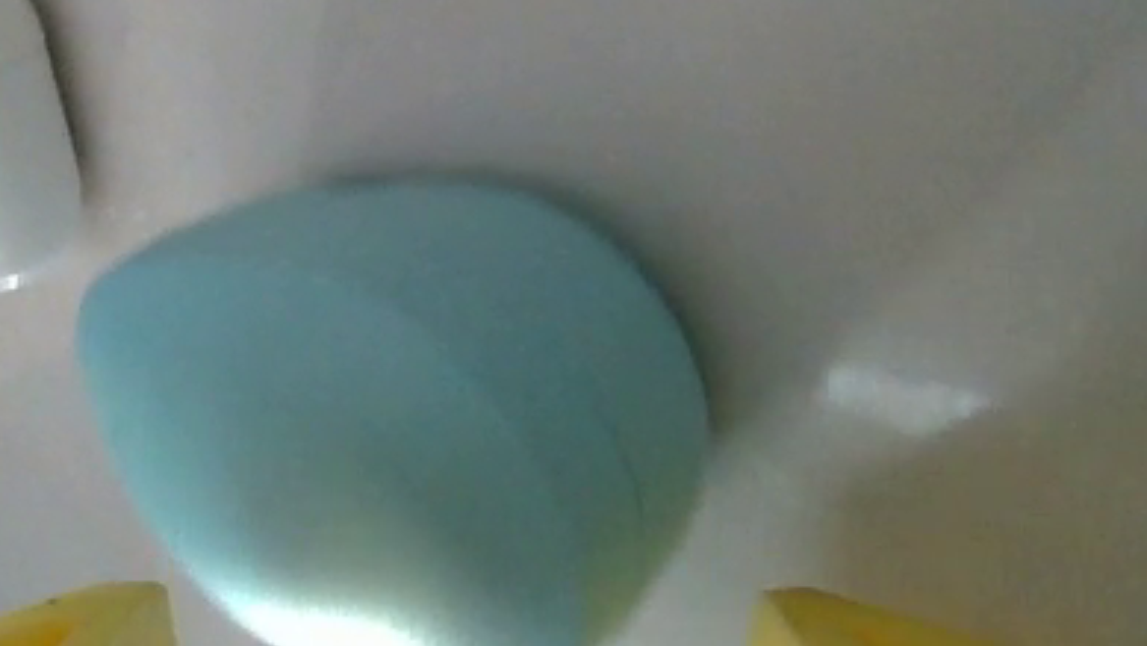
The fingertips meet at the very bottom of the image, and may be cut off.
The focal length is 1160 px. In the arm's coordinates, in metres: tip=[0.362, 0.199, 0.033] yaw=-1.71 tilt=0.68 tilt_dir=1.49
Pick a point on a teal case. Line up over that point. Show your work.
Teal case: at (393, 435)
Spot straight below the gripper: (462, 641)
Gap right in the picture ~ -0.001 m
Gap up in the picture ~ 0.025 m
Picture right, in the arm's axes = (cos(yaw), sin(yaw)) = (cos(-1.71), sin(-1.71)) = (-0.139, -0.990)
Picture up, in the arm's axes = (-sin(yaw), cos(yaw)) = (0.990, -0.139)
Move = gap right * picture right + gap up * picture up = -0.001 * (-0.139, -0.990) + 0.025 * (0.990, -0.139) = (0.025, -0.002) m
Target = tip + move = (0.362, 0.199) + (0.025, -0.002) = (0.387, 0.197) m
Distance to move = sqrt(0.025**2 + (-0.002)**2) = 0.025 m
Lined up to begin with (within 0.02 m)? 0.025 >= 0.02, so no
